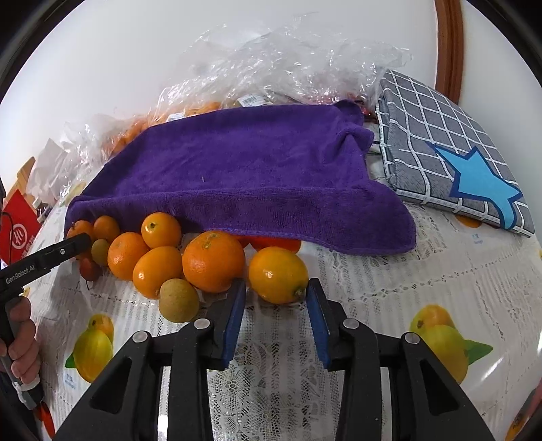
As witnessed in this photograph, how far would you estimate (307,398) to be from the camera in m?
0.083

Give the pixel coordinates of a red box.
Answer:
[18,221]

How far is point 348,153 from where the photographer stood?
176mm

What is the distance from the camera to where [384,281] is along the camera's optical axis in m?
0.123

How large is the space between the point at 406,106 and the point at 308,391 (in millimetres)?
356

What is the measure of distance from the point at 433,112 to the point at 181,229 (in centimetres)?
38.8

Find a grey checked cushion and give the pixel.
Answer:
(450, 163)

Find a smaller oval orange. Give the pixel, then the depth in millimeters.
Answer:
(278, 275), 108 millimeters

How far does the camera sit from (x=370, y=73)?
0.706ft

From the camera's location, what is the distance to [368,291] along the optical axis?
120mm

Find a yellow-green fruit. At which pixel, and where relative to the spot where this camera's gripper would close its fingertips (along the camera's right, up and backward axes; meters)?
(179,300), offset (-0.056, -0.003, 0.022)

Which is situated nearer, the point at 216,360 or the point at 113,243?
the point at 216,360

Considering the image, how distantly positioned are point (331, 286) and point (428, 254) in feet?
0.277

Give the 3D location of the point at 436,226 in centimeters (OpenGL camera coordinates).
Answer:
(14.2, 0.4, -14.4)

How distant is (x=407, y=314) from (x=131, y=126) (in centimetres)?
54.7

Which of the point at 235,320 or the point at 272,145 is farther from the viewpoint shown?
the point at 272,145

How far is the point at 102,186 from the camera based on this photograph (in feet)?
0.699

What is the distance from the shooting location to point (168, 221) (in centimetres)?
14.1

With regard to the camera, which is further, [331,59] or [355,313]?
[331,59]

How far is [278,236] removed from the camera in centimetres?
15.3

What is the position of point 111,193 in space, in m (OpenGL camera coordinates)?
(-0.230, 0.053, -0.225)
